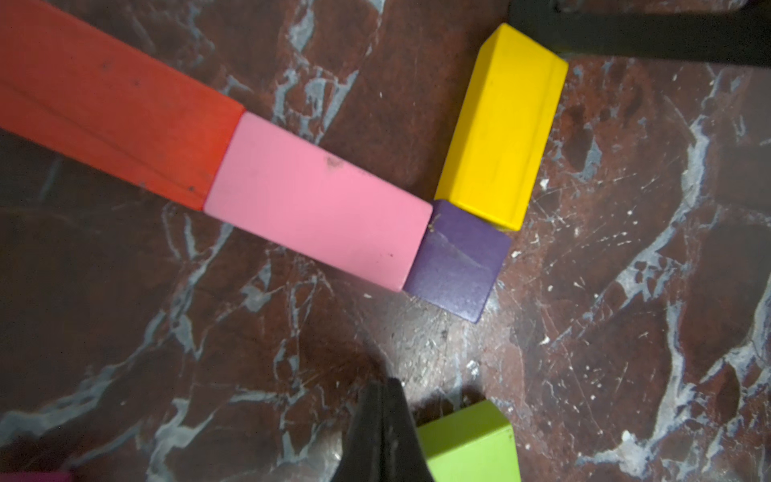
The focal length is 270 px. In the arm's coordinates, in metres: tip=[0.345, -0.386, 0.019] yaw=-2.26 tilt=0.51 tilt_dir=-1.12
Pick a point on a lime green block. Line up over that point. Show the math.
Lime green block: pixel (472, 442)
Where the gripper would land: (380, 385)
Offset right in the picture ≈ 0.029 m
Offset up in the picture ≈ -0.015 m
Picture right, in the arm's axes = (cos(yaw), sin(yaw)) = (cos(-2.26), sin(-2.26)) = (-0.636, -0.772)
Picture up, in the arm's axes = (-sin(yaw), cos(yaw)) = (0.772, -0.636)
Move = offset right × picture right + offset up × picture up = 0.029 × (-0.636, -0.772) + (-0.015) × (0.772, -0.636) = (-0.030, -0.013) m
Target = tip + move = (0.345, -0.386) + (-0.030, -0.013) = (0.315, -0.399) m
Length of the move = √((-0.030)² + (-0.013)²) = 0.033 m
Lined up to begin with (within 0.02 m)? 0.033 ≥ 0.02, so no
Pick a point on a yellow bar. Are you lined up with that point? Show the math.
Yellow bar: pixel (501, 125)
Where the gripper would land: (380, 385)
Offset right in the picture ≈ 0.038 m
Offset up in the picture ≈ 0.087 m
Picture right, in the arm's axes = (cos(yaw), sin(yaw)) = (cos(-2.26), sin(-2.26)) = (-0.636, -0.772)
Picture up, in the arm's axes = (-sin(yaw), cos(yaw)) = (0.772, -0.636)
Move = offset right × picture right + offset up × picture up = 0.038 × (-0.636, -0.772) + 0.087 × (0.772, -0.636) = (0.043, -0.085) m
Target = tip + move = (0.345, -0.386) + (0.043, -0.085) = (0.388, -0.471) m
Length of the move = √(0.043² + (-0.085)²) = 0.095 m
Lined up (within 0.02 m)? 0.095 ≥ 0.02, so no
